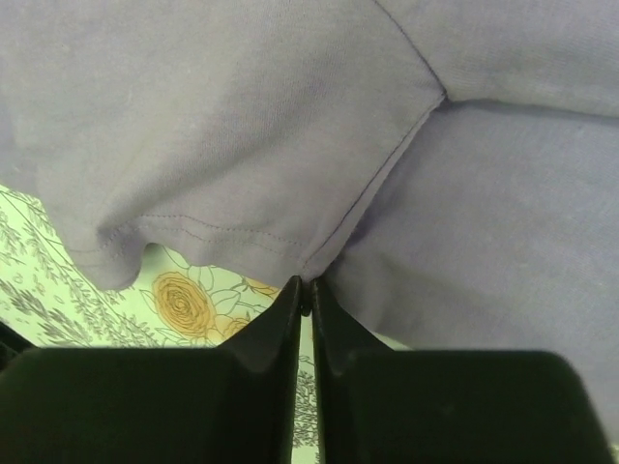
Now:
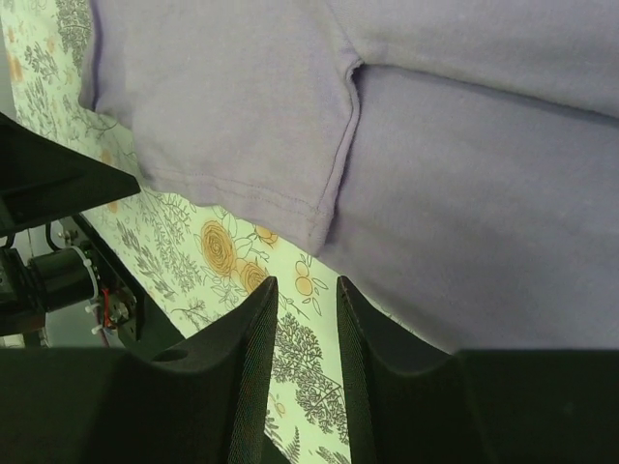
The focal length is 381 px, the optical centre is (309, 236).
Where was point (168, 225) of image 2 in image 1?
[95, 281]
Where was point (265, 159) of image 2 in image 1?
[267, 195]
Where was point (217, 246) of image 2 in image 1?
[181, 302]
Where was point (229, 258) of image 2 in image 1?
[203, 316]
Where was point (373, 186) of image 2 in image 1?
[434, 219]
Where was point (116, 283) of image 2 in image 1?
[7, 359]
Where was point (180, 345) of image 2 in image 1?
on the gripper
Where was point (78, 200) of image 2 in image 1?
out of view
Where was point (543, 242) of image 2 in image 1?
out of view
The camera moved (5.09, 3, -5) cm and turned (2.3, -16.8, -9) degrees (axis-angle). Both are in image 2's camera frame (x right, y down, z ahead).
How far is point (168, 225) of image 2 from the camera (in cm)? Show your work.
Match in image 1: (95, 281)
Lens distortion: small
Corrected for the turn = (95, 281) rotated by (-2.3, 16.8, 9) degrees = (219, 269)
Shift in x = 219 − 168 = 51 px
Pixels from centre = 219 − 309 = -90 px
Depth = (focal length × move right − pixels from centre × move ahead) ÷ shift = (381 × 5.09 − (-90) × (-5)) ÷ 51 = (1939.29 − 450) ÷ 51 = 1489.29 ÷ 51 = 29.2 cm
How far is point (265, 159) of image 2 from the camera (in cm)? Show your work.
Match in image 1: (267, 195)
Lens distortion: small
Corrected for the turn = (267, 195) rotated by (-2.3, 16.8, 9) degrees = (385, 213)
Shift in x = 385 − 265 = 120 px
Pixels from centre = 385 − 309 = 76 px
Depth = (focal length × move right − pixels from centre × move ahead) ÷ shift = (381 × 5.09 − 76 × (-5)) ÷ 120 = (1939.29 − (-380)) ÷ 120 = 2319.29 ÷ 120 = 19.3 cm
